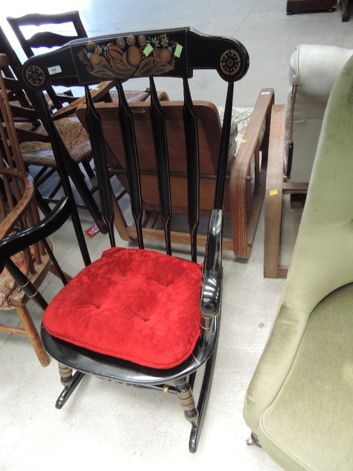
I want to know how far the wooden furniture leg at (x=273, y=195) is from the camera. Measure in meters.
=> 1.452
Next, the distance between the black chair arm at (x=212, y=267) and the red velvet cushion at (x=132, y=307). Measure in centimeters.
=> 28.7
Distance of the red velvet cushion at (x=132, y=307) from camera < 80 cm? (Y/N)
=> N
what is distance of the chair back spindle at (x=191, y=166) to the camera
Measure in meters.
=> 1.196
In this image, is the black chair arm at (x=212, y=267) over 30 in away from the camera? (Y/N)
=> Y
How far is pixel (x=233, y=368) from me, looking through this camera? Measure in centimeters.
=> 147.6
